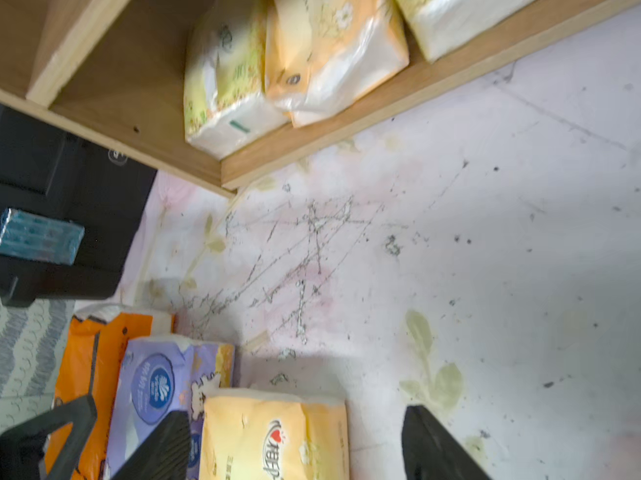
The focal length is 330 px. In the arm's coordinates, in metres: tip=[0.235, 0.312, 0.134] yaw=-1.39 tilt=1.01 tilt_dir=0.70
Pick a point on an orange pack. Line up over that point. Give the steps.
Orange pack: pixel (100, 337)
Spot straight below the gripper: (430, 401)
Error right in the picture ≈ -0.254 m
Error up in the picture ≈ 0.040 m
Picture right, in the arm's axes = (cos(yaw), sin(yaw)) = (cos(-1.39), sin(-1.39)) = (0.180, -0.984)
Picture up, in the arm's axes = (-sin(yaw), cos(yaw)) = (0.984, 0.180)
Move = error right · picture right + error up · picture up = -0.254 · (0.180, -0.984) + 0.040 · (0.984, 0.180) = (-0.006, 0.257) m
New position = tip + move = (0.235, 0.312) + (-0.006, 0.257) = (0.229, 0.569) m
Distance to move = √((-0.006)² + 0.257²) = 0.257 m
Lined up to begin with (within 0.02 m)? 0.257 ≥ 0.02, so no
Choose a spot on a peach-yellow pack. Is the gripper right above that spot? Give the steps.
Peach-yellow pack: pixel (276, 451)
Spot straight below the gripper: (430, 401)
Error right in the picture ≈ -0.072 m
Error up in the picture ≈ -0.025 m
Picture right, in the arm's axes = (cos(yaw), sin(yaw)) = (cos(-1.39), sin(-1.39)) = (0.180, -0.984)
Picture up, in the arm's axes = (-sin(yaw), cos(yaw)) = (0.984, 0.180)
Move = error right · picture right + error up · picture up = -0.072 · (0.180, -0.984) + (-0.025) · (0.984, 0.180) = (-0.038, 0.066) m
New position = tip + move = (0.235, 0.312) + (-0.038, 0.066) = (0.197, 0.378) m
Distance to move = √((-0.038)² + 0.066²) = 0.076 m
Lined up (within 0.02 m)? 0.076 ≥ 0.02, so no
